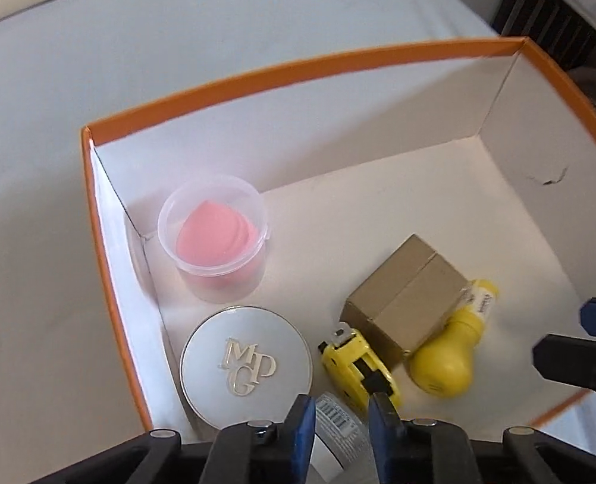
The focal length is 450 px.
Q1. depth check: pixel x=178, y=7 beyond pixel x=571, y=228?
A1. Yes

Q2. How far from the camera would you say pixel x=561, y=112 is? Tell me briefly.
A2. Roughly 0.26 metres from the viewpoint.

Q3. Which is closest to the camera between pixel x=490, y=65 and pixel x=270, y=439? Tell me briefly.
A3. Pixel x=270, y=439.

